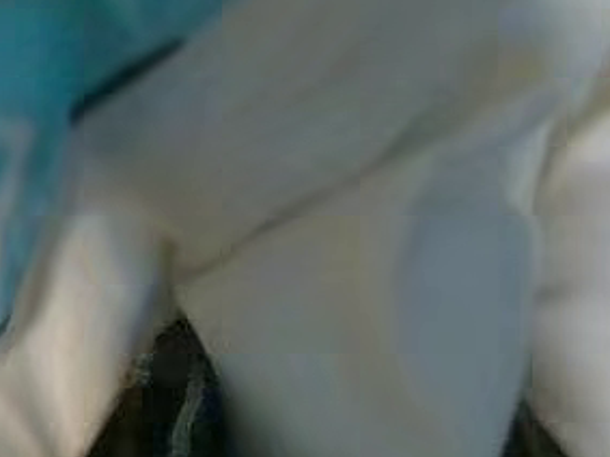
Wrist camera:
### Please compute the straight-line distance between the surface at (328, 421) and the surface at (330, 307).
1.0 cm

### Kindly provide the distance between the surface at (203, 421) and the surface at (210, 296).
1.3 cm

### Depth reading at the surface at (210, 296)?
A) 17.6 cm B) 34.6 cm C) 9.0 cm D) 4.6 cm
C) 9.0 cm

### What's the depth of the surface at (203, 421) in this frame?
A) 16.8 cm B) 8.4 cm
B) 8.4 cm

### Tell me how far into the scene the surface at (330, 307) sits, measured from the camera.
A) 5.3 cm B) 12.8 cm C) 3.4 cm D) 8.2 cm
D) 8.2 cm

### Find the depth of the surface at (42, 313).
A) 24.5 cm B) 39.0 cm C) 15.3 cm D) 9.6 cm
D) 9.6 cm

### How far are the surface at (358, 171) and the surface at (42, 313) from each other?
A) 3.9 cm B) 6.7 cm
A) 3.9 cm

